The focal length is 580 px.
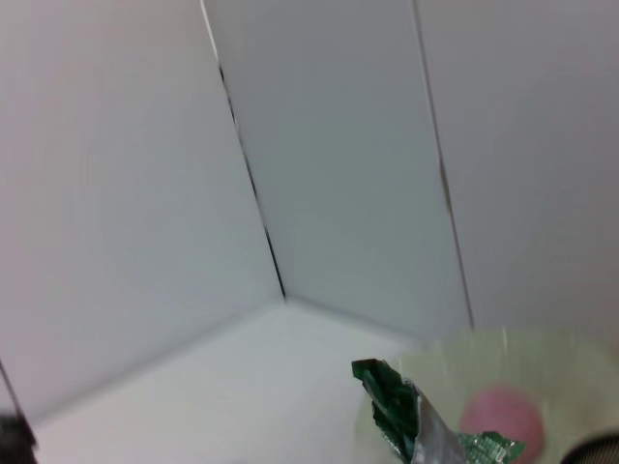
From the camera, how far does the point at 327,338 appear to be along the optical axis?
821 millimetres

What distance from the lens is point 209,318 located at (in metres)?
0.895

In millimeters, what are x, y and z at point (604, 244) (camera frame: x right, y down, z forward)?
(225, 9, 462)

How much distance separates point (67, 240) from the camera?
0.778m

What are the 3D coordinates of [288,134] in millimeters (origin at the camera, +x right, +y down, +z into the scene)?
(-36, -130, 774)

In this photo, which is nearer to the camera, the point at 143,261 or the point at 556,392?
the point at 556,392

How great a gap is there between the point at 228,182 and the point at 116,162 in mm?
166

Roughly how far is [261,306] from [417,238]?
380 mm

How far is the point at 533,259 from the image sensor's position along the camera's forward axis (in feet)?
1.713

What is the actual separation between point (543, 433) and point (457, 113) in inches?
11.10

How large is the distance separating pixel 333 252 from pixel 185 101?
0.307m

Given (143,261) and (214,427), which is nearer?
(214,427)

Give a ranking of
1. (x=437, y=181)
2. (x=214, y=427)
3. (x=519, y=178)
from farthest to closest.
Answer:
1. (x=214, y=427)
2. (x=437, y=181)
3. (x=519, y=178)

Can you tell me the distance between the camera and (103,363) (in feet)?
2.681

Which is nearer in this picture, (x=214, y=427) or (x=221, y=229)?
(x=214, y=427)

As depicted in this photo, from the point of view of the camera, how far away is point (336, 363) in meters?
0.741

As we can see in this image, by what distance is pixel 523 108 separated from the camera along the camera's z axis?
1.564 ft

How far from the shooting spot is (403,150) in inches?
23.85

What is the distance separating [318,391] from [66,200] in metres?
0.410

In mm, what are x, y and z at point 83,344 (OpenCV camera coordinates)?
(-315, 151, 801)

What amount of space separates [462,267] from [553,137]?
0.176 metres

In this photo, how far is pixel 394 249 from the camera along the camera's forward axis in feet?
2.220

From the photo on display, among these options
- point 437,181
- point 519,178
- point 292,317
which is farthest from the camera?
point 292,317
